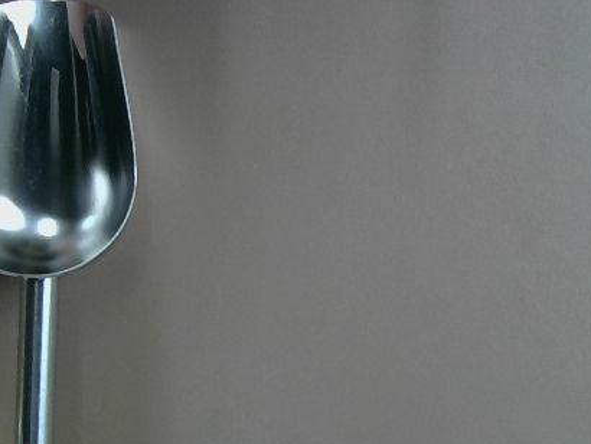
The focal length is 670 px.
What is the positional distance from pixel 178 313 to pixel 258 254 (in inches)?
2.28

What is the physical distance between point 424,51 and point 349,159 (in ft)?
0.24

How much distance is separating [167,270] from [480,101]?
203 mm

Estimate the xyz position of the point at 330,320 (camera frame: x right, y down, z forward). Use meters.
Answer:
(0.021, 0.058, 0.389)

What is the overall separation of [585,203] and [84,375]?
1.011 feet

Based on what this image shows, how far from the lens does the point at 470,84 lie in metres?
0.38

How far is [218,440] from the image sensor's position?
39.2 cm

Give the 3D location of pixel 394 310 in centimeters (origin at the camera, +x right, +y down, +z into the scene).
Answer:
(5.8, 5.2, 39.0)

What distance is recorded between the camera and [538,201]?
389mm

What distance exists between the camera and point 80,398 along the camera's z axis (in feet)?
1.26

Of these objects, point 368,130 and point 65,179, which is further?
point 368,130

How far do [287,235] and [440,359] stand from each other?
117 millimetres

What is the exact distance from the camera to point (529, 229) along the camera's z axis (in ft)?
1.28

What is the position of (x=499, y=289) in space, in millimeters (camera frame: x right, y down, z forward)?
(120, 40, 393)

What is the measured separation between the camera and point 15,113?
346 mm

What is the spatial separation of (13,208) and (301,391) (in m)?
0.19

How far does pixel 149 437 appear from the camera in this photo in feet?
1.28

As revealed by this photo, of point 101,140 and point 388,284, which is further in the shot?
point 388,284

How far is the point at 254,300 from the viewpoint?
0.39 metres

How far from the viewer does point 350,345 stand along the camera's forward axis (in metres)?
0.39
